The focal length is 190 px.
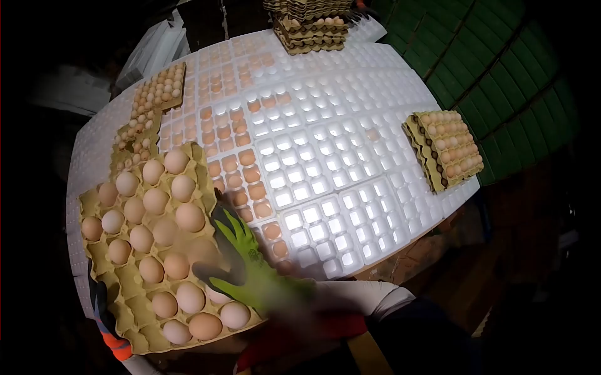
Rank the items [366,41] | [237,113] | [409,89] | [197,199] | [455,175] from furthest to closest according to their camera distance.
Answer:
[366,41]
[409,89]
[237,113]
[455,175]
[197,199]

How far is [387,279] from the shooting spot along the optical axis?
48.65 inches

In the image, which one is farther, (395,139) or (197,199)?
(395,139)

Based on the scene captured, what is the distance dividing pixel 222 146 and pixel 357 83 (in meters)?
0.596

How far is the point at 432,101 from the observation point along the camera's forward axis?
0.713 metres

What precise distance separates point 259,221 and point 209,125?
386 millimetres

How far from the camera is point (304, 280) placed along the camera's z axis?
0.248m

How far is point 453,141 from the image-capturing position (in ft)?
1.624

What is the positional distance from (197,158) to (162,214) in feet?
0.362

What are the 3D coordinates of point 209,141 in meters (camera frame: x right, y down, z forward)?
(-0.298, -0.160, 0.600)

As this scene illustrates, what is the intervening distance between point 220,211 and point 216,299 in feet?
0.416

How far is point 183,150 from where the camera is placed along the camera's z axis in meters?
0.259

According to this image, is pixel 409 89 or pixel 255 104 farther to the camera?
pixel 409 89

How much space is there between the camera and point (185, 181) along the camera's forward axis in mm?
238

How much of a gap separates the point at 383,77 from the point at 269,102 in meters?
0.553

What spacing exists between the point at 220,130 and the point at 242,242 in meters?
0.505

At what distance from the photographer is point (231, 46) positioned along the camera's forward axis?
2.401 ft

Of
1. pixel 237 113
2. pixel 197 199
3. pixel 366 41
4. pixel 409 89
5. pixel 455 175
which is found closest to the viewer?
pixel 197 199

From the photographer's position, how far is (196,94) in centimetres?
64.4

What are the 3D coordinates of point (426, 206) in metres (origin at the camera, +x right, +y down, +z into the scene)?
(0.461, 0.068, 0.568)

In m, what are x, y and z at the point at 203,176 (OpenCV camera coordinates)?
(-0.146, -0.017, 0.278)

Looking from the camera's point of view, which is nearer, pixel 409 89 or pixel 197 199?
pixel 197 199

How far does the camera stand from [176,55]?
1579mm
